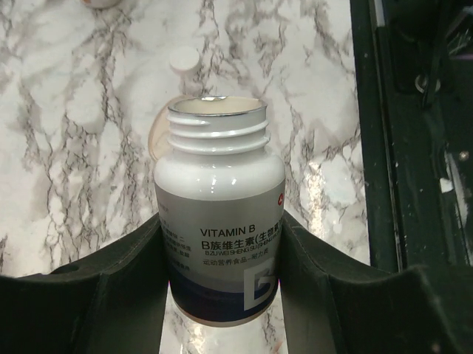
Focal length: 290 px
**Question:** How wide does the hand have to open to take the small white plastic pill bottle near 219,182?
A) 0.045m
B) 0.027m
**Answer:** A

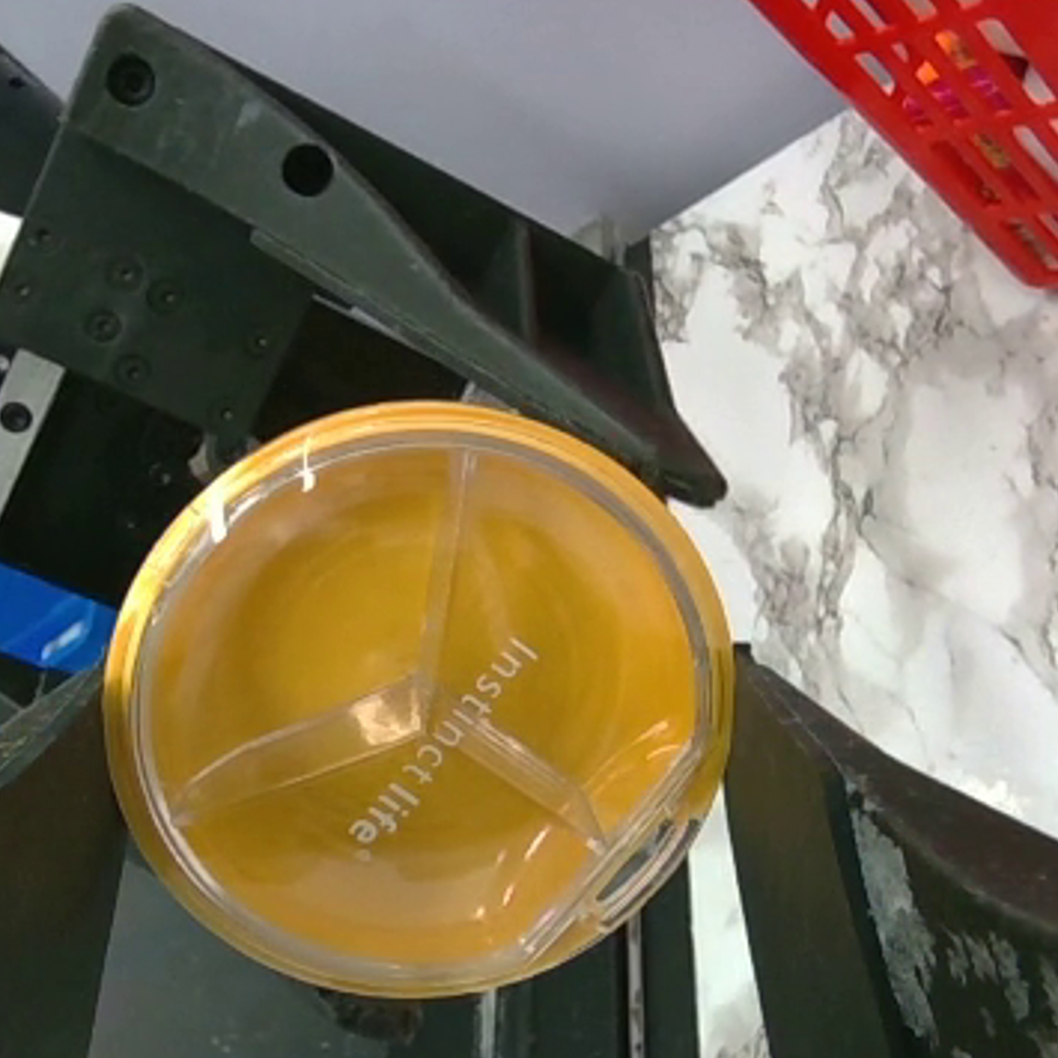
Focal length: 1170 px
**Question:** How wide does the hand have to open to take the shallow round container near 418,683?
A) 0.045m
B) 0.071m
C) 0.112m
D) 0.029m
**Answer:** B

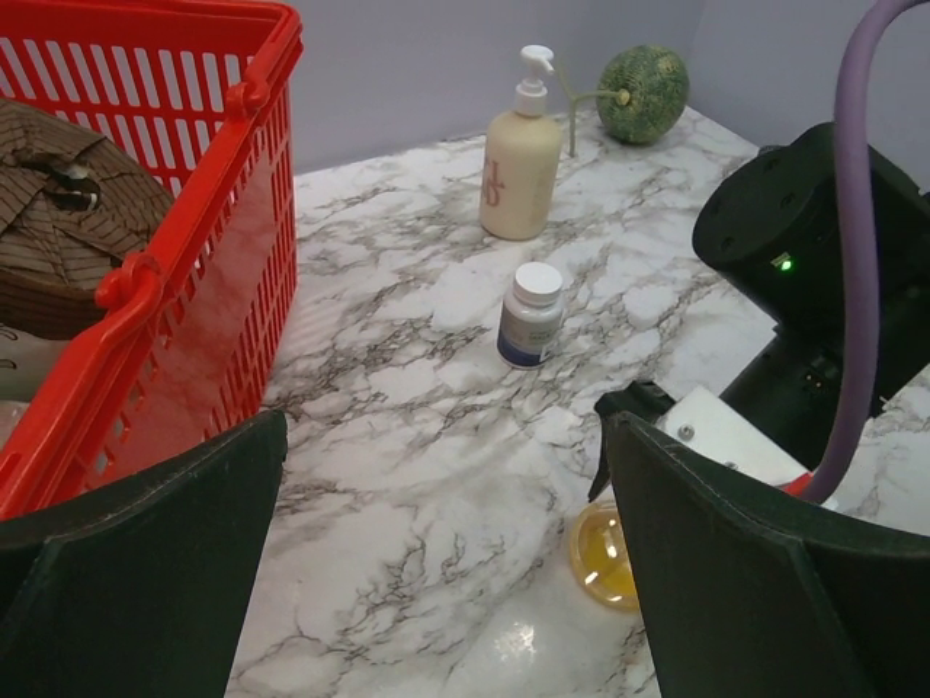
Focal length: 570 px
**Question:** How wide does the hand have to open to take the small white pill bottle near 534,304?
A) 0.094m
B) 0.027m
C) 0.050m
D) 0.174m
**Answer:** C

